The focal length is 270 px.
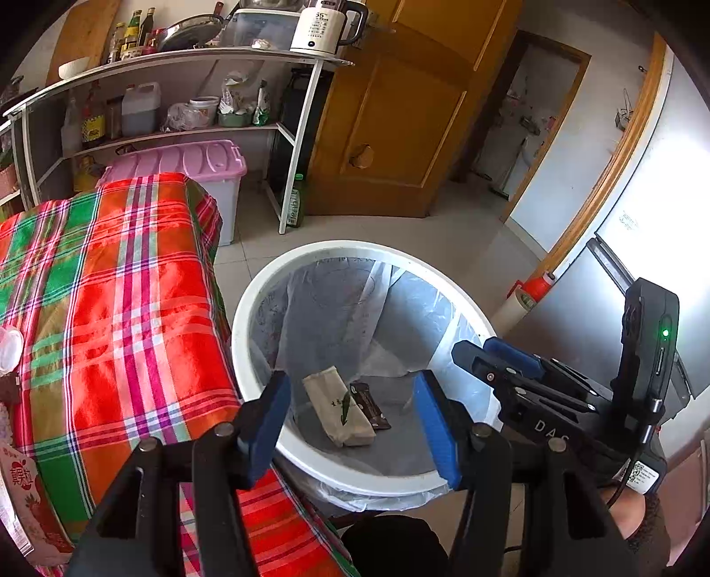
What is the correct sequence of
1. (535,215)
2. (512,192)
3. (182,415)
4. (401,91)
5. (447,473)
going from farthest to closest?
(512,192) → (535,215) → (401,91) → (182,415) → (447,473)

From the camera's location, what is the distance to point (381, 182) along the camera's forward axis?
1.229m

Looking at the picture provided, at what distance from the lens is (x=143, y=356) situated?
14.1 cm

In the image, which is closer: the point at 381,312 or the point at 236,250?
the point at 381,312

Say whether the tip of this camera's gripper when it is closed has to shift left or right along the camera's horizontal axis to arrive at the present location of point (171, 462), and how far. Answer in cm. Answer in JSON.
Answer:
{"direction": "left", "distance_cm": 5.4}

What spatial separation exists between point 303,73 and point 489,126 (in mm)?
2246

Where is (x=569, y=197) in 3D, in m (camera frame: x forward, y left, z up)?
(1.536, -1.743, 0.862)

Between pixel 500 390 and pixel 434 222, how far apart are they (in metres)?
1.630

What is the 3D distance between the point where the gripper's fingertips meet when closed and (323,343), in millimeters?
199

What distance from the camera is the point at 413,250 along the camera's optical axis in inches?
51.35

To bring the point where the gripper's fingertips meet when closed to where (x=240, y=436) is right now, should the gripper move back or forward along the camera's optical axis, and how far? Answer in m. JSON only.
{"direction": "back", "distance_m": 0.060}

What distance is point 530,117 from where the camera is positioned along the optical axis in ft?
7.032

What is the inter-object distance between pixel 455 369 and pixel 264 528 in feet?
0.783

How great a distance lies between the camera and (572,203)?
152.7cm

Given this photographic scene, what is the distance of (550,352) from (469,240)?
1202 millimetres

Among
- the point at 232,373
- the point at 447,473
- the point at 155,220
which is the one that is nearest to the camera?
the point at 447,473

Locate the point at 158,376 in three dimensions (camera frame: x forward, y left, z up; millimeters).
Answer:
(138, 122, -45)

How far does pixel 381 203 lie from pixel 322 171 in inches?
15.45

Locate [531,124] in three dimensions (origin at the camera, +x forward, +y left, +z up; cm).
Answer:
(220.2, -217.3, 218.1)

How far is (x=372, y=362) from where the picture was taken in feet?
1.240

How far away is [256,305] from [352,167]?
1089 mm

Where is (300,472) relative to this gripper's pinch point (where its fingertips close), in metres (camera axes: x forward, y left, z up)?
(0.012, 0.031, -0.067)

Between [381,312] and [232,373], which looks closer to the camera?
[232,373]

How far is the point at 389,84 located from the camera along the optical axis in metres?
0.822

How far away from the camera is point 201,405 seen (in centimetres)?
13.7

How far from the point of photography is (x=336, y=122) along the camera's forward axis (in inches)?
35.53

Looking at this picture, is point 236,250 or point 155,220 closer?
point 155,220
